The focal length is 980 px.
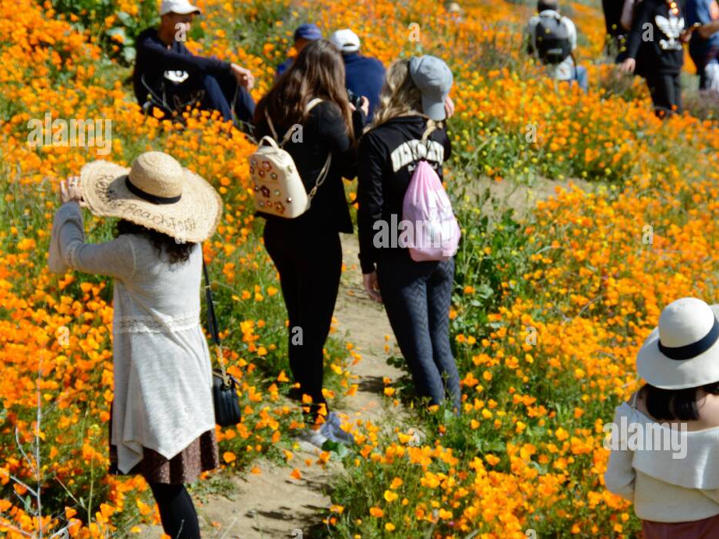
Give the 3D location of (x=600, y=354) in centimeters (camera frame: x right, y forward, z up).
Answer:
(143, 578, -50)

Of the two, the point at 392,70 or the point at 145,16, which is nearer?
the point at 392,70

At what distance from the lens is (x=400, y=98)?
15.0 ft

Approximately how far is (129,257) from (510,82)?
6373 mm

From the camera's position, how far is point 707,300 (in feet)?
22.1

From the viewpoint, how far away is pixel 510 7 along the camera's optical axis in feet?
70.9

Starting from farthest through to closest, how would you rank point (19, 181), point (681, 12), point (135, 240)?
point (681, 12) → point (19, 181) → point (135, 240)

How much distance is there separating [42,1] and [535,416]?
7.12m

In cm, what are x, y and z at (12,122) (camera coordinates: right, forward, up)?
(-237, 689, 101)

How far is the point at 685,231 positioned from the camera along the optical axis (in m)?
7.46

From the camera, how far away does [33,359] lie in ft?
14.0

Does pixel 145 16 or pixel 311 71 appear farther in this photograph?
pixel 145 16

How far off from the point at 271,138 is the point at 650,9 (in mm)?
5950

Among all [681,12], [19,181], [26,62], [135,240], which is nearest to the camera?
[135,240]

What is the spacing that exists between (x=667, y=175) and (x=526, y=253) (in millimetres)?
2867

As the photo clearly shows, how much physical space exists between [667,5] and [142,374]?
7436 mm

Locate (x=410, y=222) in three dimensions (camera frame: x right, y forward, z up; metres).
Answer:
(0.24, 4.50, 0.22)

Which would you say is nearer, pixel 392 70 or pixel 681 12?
pixel 392 70

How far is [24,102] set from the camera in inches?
276

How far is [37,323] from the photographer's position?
4.88 meters

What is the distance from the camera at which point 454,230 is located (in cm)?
460

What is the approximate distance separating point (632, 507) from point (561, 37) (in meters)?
6.72

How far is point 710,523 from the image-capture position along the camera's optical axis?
122 inches
